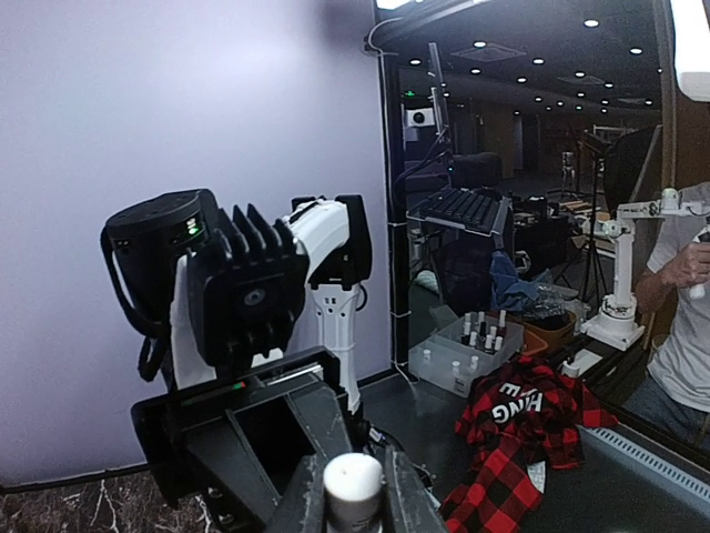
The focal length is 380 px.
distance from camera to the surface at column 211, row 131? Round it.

0.58 m

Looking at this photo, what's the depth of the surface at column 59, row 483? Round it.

0.52 m

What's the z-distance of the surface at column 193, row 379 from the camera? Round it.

0.15 m

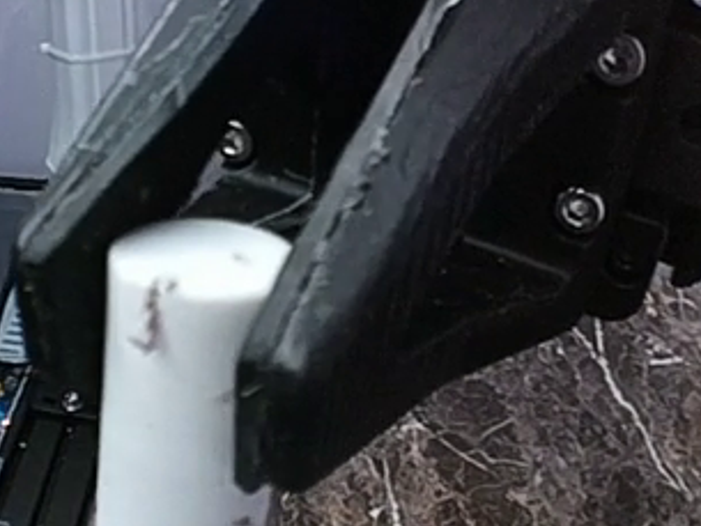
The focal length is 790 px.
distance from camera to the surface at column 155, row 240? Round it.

0.06 m

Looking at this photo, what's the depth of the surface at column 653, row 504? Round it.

0.55 m

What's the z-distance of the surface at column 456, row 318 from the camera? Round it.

0.08 m

